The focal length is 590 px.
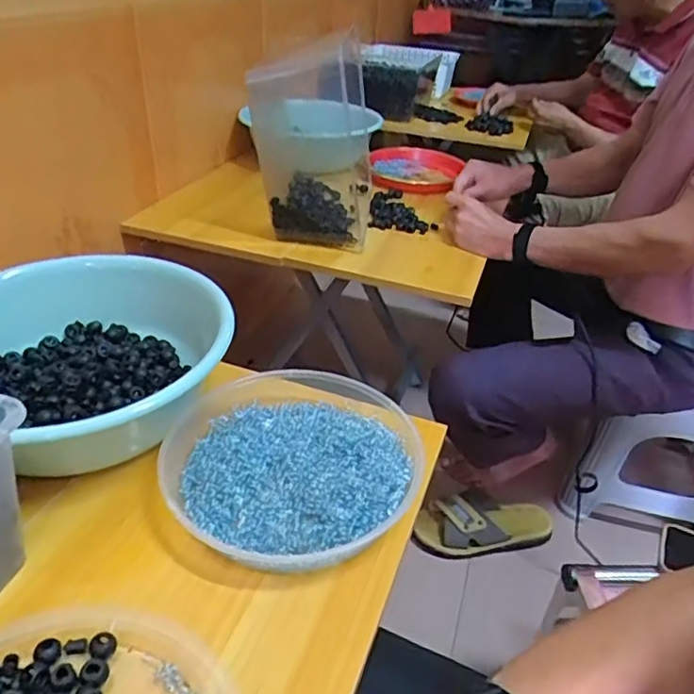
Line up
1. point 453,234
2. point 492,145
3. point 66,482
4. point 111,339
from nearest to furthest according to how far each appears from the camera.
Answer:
point 66,482 < point 111,339 < point 453,234 < point 492,145

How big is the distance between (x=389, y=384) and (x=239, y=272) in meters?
0.441

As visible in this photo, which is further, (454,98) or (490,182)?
(454,98)

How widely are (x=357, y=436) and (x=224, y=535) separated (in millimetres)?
152

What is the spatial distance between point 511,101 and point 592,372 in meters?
0.924

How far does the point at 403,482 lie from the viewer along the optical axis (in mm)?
507

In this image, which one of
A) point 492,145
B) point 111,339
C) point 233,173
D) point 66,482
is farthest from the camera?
point 492,145

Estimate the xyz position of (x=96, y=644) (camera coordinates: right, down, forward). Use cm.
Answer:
(-17.0, 20.3, 40.2)

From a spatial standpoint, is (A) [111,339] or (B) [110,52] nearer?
(A) [111,339]

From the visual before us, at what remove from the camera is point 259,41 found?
1163mm

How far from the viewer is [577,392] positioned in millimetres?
890

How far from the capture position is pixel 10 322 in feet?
2.062

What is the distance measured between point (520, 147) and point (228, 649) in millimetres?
1356

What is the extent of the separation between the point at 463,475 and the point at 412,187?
57.3 centimetres

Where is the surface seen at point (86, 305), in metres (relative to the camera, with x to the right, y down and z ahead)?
(-0.298, -0.047, 0.674)

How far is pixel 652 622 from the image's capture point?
0.317m

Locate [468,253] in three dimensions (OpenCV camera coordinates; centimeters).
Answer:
(19.3, -15.0, 94.2)

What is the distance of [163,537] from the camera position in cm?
49.0

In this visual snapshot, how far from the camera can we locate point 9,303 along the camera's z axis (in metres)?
0.617

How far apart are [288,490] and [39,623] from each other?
0.670 ft

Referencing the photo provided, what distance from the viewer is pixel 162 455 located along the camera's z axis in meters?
0.528

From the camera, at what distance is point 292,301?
1302 mm

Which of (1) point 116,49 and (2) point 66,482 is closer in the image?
(2) point 66,482
